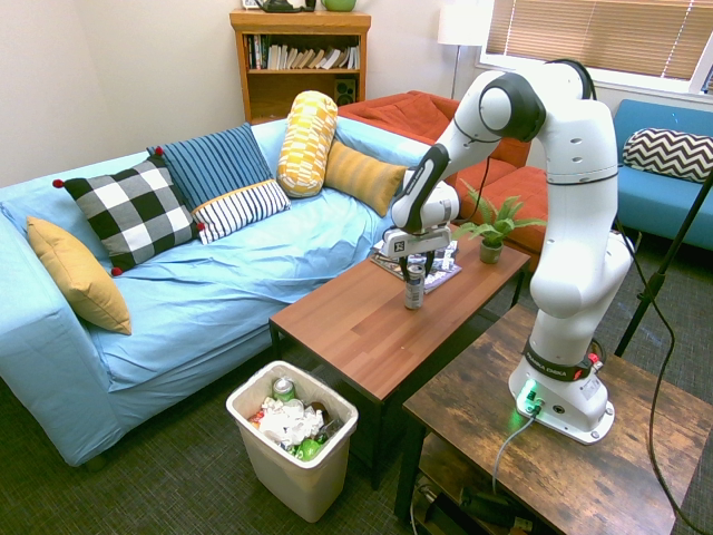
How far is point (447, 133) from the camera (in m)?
0.930
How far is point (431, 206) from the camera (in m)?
1.063
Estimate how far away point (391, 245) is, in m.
1.228
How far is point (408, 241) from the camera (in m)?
1.241
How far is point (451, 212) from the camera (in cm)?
109.3
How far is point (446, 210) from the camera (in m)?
1.082
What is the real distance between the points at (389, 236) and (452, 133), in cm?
37.9
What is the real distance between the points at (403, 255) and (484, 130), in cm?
47.4
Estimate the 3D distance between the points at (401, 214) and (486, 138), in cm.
26.8
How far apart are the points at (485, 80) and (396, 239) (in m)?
0.498
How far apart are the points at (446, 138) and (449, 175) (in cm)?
7.7
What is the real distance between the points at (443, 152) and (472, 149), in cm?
5.9
